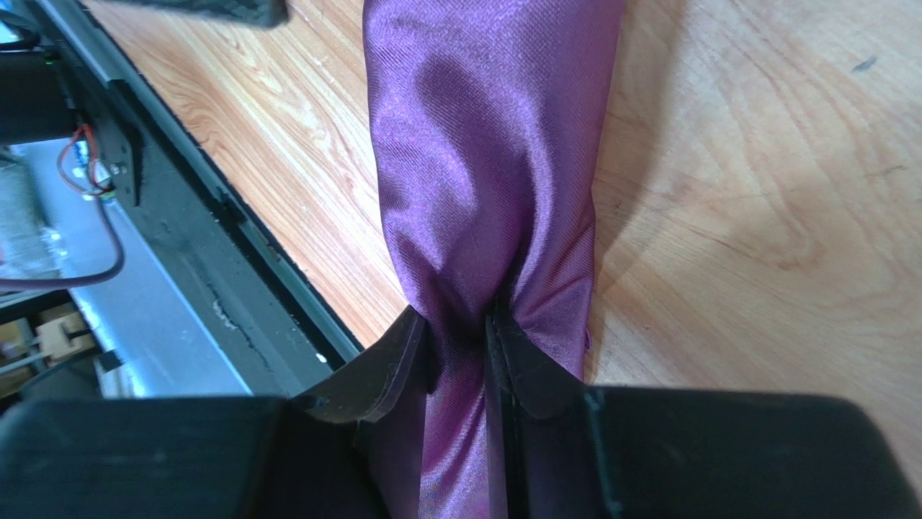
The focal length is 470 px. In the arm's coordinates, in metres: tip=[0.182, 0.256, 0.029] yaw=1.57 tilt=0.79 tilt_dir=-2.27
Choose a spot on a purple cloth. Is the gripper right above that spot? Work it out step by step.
Purple cloth: at (491, 67)
Where the gripper would land: (486, 290)
Offset right in the image ≈ 0.020 m
Offset up in the image ≈ 0.073 m
Image right, in the arm's axes = (cos(yaw), sin(yaw)) = (cos(1.57), sin(1.57)) = (0.001, 1.000)
Image up, in the arm's axes = (-sin(yaw), cos(yaw)) = (-1.000, 0.001)
Move = offset right × image right + offset up × image up = 0.020 × (0.001, 1.000) + 0.073 × (-1.000, 0.001) = (-0.073, 0.020) m
Target = tip + move = (0.182, 0.256) + (-0.073, 0.020) = (0.109, 0.276) m
Length of the move = √((-0.073)² + 0.020²) = 0.076 m
Lined up (within 0.02 m)? 0.076 ≥ 0.02, so no
